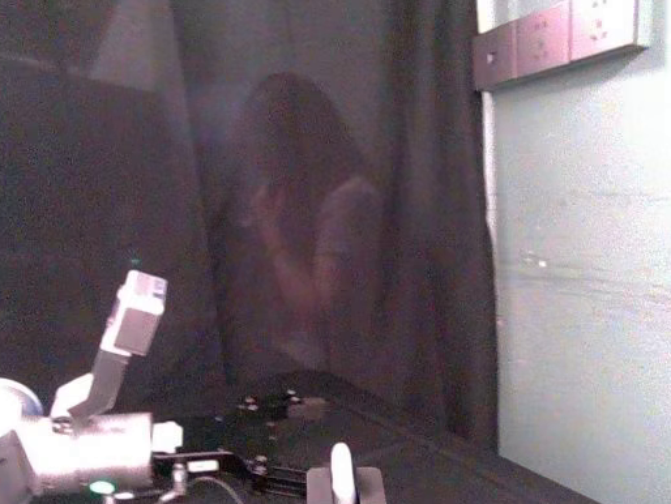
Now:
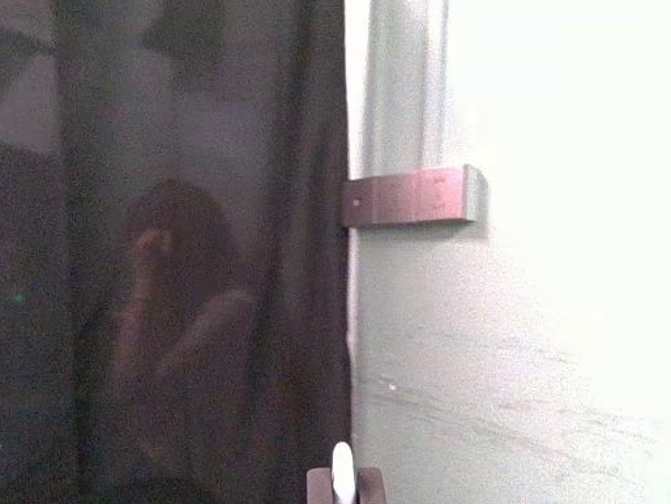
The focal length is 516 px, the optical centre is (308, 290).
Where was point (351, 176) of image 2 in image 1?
[482, 29]
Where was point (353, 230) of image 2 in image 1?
[486, 94]
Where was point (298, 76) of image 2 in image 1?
out of view
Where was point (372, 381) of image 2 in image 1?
[518, 261]
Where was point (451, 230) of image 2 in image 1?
[615, 65]
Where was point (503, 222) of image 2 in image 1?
out of view
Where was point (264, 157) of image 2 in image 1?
[381, 20]
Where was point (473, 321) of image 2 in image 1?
[646, 172]
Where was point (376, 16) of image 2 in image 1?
out of view
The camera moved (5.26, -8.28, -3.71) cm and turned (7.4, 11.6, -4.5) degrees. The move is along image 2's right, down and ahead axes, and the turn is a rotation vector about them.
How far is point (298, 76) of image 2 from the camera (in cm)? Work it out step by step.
Same point in image 1: out of view, so can't triangulate
Depth by eye: about 93.1 cm
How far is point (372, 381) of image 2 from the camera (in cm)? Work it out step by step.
Same point in image 1: (518, 261)
Lens distortion: small
Corrected for the turn = (518, 261) rotated by (-7.4, -11.6, 4.5) degrees = (403, 339)
Disparity in y = 339 - 381 = -42 px
Pixels from centre = 339 - 290 = 49 px
Depth = (focal length * move down - pixels from centre * move ahead) / disparity = (516 * (-8.28) - 49 * (-3.71)) / (-42) = (-4272.48 - (-181.79)) / (-42) = -4090.69 / (-42) = 97.4 cm
